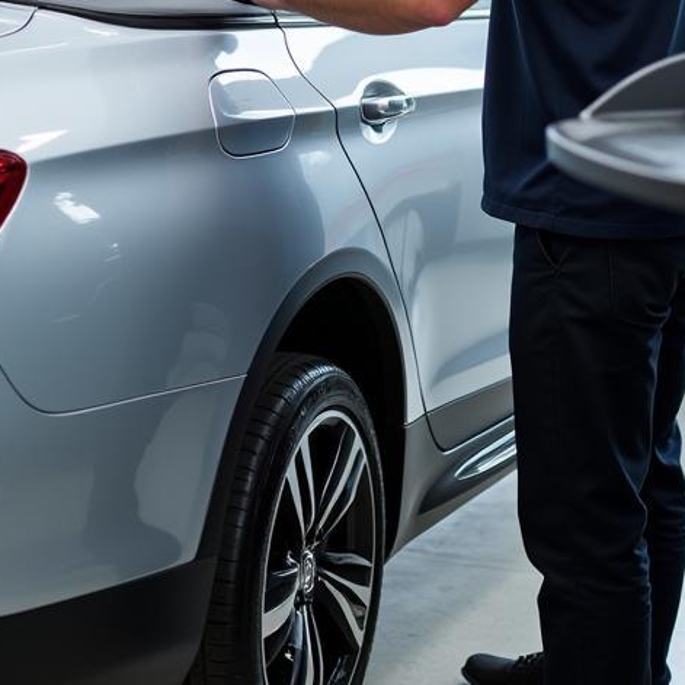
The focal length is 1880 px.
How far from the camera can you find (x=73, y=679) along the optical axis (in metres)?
2.20

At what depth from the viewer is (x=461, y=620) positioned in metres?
3.66

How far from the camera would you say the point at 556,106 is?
2481mm

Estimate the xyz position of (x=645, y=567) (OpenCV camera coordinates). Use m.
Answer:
(0.42, 0.31, 2.62)

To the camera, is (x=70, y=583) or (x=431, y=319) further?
(x=431, y=319)

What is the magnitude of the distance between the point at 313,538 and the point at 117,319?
72 cm

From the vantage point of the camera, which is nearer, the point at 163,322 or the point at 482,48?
the point at 163,322

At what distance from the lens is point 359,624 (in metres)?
2.98

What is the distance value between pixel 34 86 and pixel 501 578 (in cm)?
206

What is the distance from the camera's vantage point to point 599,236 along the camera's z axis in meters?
2.44

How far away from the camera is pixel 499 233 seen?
134 inches

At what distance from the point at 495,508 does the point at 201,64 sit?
225 cm

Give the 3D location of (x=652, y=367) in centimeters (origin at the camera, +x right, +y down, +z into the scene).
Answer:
(42, 3, 254)

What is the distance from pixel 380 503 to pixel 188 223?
821 mm

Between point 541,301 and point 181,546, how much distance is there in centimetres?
57

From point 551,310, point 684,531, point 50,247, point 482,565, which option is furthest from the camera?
point 482,565

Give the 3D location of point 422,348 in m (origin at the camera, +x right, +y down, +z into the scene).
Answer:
(0.13, 0.01, 3.10)

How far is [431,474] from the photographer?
3222mm

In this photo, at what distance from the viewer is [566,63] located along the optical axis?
247 centimetres

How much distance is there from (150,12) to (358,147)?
499 mm

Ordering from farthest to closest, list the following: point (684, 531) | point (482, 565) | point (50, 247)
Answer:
point (482, 565), point (684, 531), point (50, 247)

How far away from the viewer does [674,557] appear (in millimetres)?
3006

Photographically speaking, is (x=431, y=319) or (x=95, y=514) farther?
(x=431, y=319)
